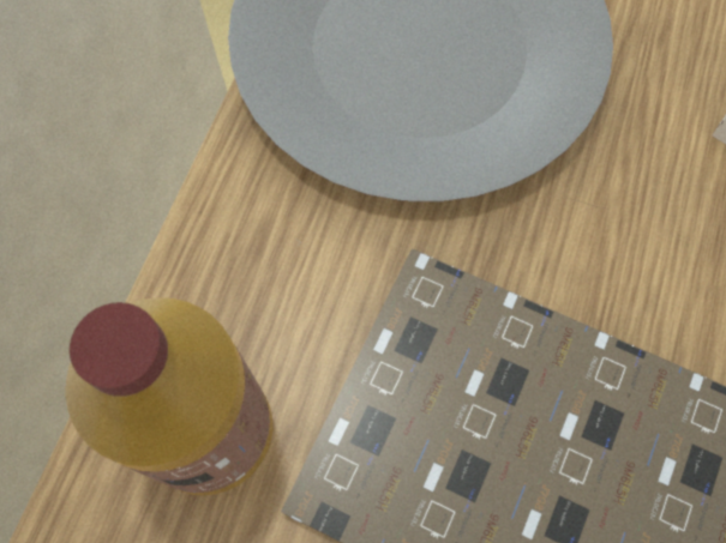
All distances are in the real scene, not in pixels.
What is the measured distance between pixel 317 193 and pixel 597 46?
19.6 centimetres

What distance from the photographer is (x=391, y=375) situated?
430 mm

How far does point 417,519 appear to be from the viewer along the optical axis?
1.325ft

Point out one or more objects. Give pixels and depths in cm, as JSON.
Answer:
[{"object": "book", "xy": [545, 460], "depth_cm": 41.3}, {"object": "plate", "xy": [420, 43], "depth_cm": 51.2}, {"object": "bottle", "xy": [167, 394], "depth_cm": 29.6}]

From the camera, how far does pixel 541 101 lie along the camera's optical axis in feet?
1.601

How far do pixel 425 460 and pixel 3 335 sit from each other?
0.674 metres

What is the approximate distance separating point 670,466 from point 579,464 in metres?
0.047

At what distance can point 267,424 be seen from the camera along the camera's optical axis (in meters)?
0.408

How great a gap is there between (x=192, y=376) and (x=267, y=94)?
0.233 metres

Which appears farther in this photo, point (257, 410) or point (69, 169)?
point (69, 169)

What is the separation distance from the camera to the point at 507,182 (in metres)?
0.457

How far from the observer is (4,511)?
1.066 metres

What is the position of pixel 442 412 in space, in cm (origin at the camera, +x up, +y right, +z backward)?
(-7.4, 4.1, -42.2)

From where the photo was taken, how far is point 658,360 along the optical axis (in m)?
0.430

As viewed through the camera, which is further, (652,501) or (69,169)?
(69,169)

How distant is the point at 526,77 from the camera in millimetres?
501

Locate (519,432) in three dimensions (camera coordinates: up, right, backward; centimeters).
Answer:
(-8.3, 8.1, -41.8)
